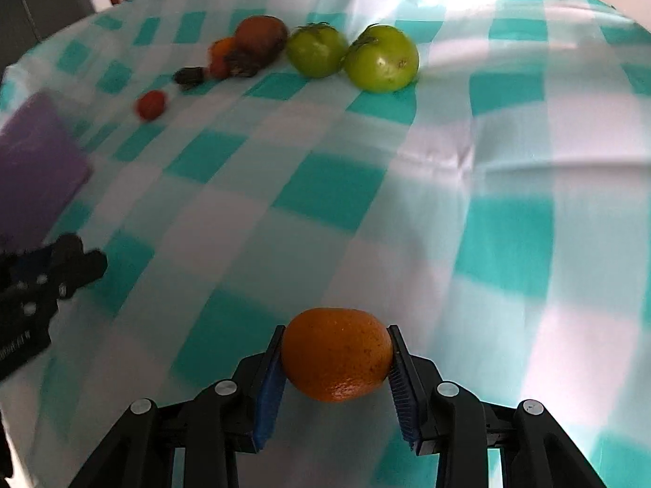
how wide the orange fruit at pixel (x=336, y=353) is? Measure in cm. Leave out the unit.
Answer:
4.1
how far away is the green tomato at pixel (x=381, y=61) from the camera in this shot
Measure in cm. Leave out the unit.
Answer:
19.7
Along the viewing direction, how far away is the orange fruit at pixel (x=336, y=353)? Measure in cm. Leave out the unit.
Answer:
9.7
